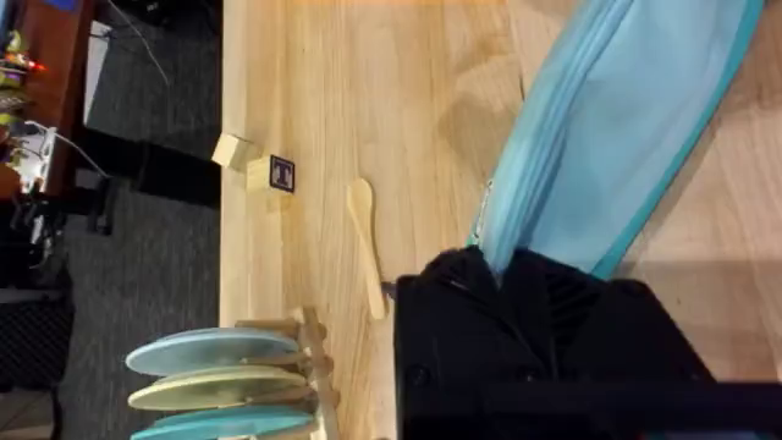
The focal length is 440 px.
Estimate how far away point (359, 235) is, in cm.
34.5
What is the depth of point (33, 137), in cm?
102.1
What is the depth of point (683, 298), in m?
0.227
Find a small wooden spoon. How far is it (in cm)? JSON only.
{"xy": [359, 190], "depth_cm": 35.3}
